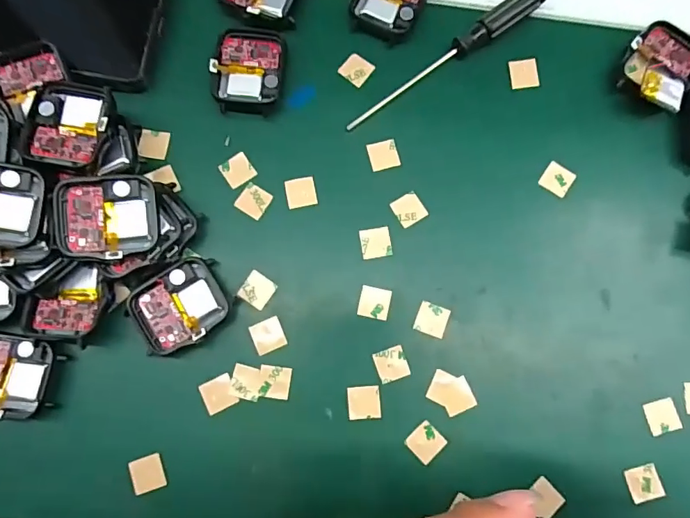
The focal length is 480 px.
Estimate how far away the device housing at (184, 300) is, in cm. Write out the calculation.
Edge pixels: (139, 328), (219, 285)
True size ≈ 4.5 cm
Apparent size = √((219 − 139)² + (328 − 285)²) = 91 px
Depth = focal length × true size / apparent size = 480 × 4.5 / 91 = 23.7 cm
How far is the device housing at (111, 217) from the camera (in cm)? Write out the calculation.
Edge pixels: (52, 219), (158, 219)
True size ≈ 4.9 cm
Apparent size = 158 − 52 = 106 px
Depth = focal length × true size / apparent size = 480 × 4.9 / 106 = 22.2 cm
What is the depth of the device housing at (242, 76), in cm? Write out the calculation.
Edge pixels: (247, 28), (247, 112)
True size ≈ 4.5 cm
Apparent size = 112 − 28 = 84 px
Depth = focal length × true size / apparent size = 480 × 4.5 / 84 = 25.7 cm
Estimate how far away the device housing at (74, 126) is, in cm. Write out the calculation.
Edge pixels: (26, 116), (108, 134)
True size ≈ 4.0 cm
Apparent size = √((108 − 26)² + (134 − 116)²) = 84 px
Depth = focal length × true size / apparent size = 480 × 4.0 / 84 = 22.9 cm
